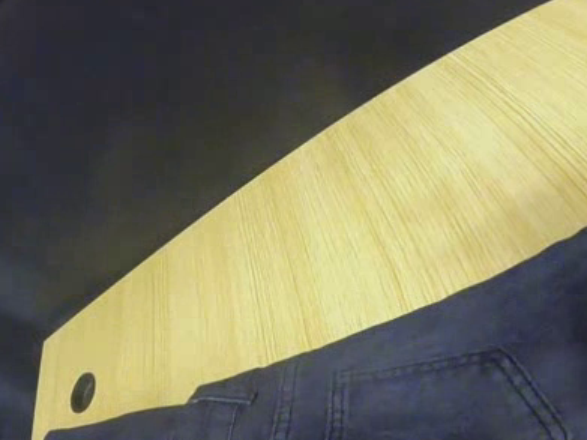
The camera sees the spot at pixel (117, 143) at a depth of 15.3 in.
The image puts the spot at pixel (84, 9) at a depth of 11.4 in.
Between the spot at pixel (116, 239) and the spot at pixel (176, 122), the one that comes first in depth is the spot at pixel (176, 122).
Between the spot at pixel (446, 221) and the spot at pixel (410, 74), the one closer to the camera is the spot at pixel (446, 221).
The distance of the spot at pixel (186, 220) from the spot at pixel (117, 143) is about 5.3 in.
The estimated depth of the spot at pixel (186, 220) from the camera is 19.5 in.
